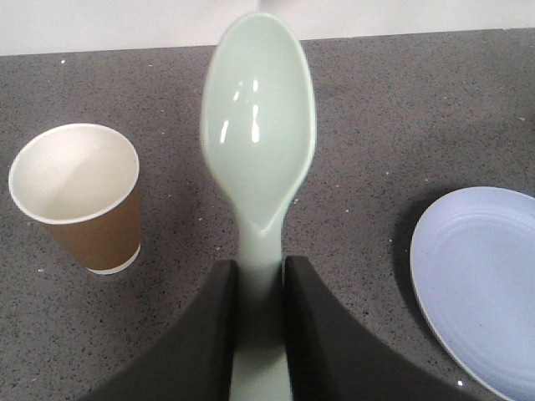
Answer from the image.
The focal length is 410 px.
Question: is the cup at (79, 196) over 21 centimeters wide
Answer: no

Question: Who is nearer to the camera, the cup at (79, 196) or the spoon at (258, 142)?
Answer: the spoon

